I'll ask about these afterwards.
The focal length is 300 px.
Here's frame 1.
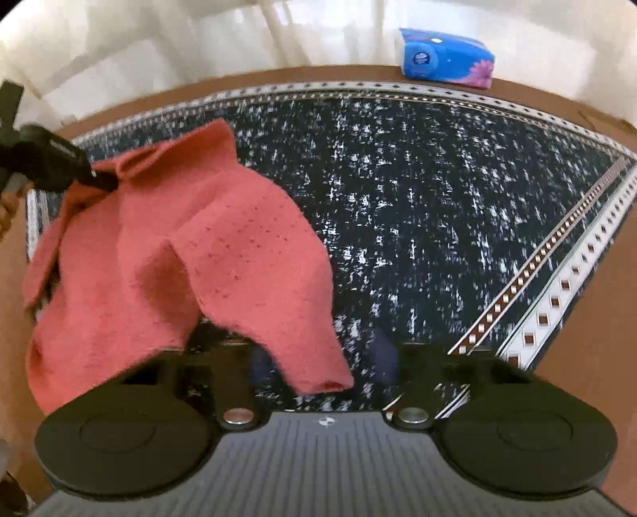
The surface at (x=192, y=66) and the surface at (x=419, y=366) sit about 49.8 cm from each other.
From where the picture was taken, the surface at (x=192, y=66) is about 35.5 cm away.
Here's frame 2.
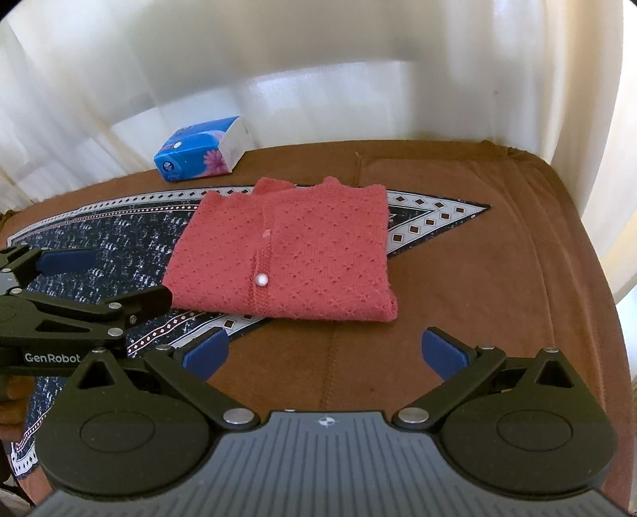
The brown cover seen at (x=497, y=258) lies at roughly 24.9 cm from the camera.
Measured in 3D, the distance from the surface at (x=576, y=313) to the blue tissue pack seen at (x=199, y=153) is 48.6 cm.
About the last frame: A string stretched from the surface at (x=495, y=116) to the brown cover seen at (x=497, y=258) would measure 22.7 cm.
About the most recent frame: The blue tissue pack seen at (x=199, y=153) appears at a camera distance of 36.9 cm.
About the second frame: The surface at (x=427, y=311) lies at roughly 23.2 cm from the camera.
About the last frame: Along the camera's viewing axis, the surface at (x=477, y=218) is 27.9 cm out.
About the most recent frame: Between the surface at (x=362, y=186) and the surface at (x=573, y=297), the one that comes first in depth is the surface at (x=573, y=297).
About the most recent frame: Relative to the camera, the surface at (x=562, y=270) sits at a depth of 23.0 cm.
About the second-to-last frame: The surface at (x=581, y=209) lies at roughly 20.7 cm from the camera.
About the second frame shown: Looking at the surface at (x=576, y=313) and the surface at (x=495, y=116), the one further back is the surface at (x=495, y=116).
